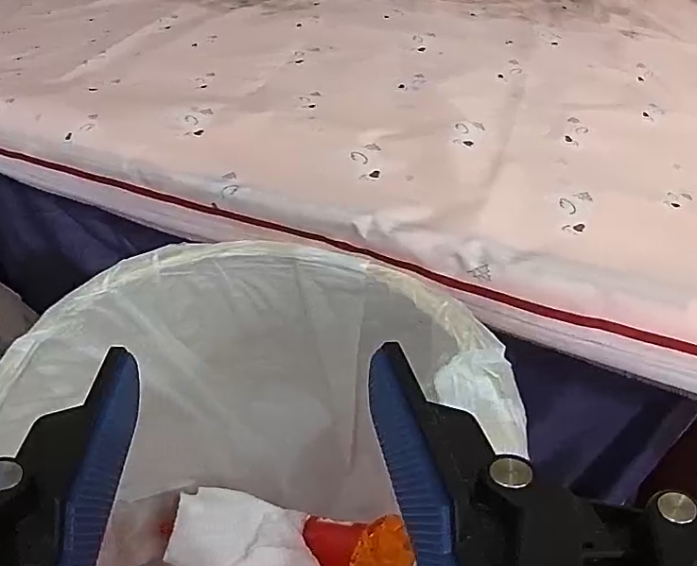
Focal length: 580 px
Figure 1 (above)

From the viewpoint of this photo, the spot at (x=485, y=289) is 0.279 meters away.
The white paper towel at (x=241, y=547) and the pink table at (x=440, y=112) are 0.332 meters apart.
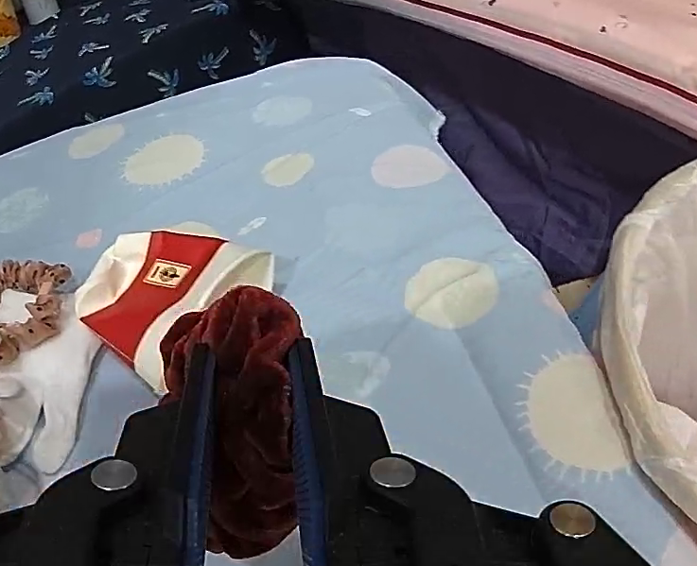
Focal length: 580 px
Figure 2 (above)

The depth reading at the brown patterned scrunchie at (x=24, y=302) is 0.290 meters.
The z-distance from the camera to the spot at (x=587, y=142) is 0.601 meters.
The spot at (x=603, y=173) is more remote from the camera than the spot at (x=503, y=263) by 0.325 meters.
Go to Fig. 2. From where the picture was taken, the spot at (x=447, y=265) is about 0.301 meters away.
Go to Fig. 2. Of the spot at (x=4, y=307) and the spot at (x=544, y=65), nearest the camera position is the spot at (x=4, y=307).
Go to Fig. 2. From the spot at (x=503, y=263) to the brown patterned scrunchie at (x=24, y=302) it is 0.260 meters.
